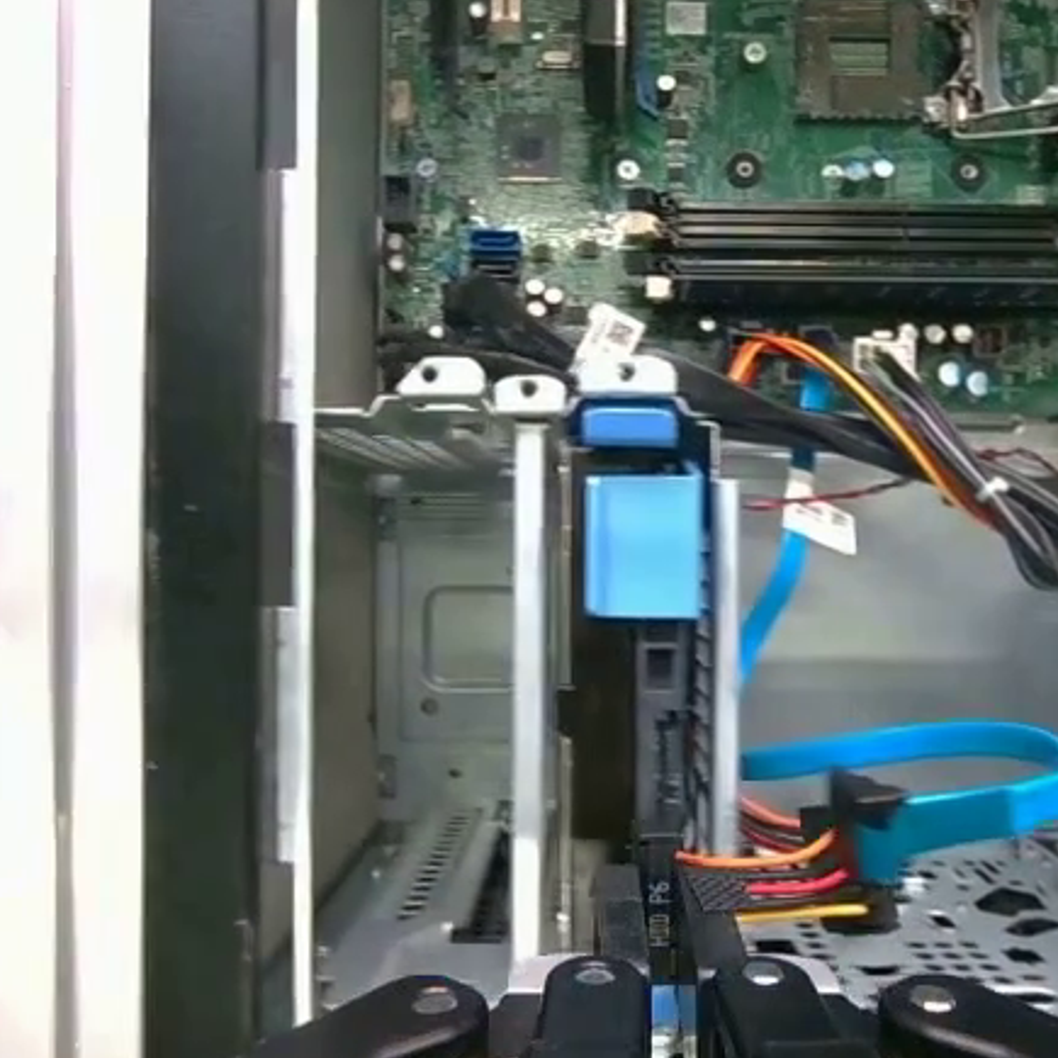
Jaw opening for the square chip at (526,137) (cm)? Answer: I'd put it at 2.0 centimetres.
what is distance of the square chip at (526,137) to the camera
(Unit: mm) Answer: About 317 millimetres from the camera.
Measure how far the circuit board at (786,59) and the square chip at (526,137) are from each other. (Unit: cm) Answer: I'd say 9.1 centimetres.
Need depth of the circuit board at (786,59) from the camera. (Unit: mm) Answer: 319 millimetres or so.
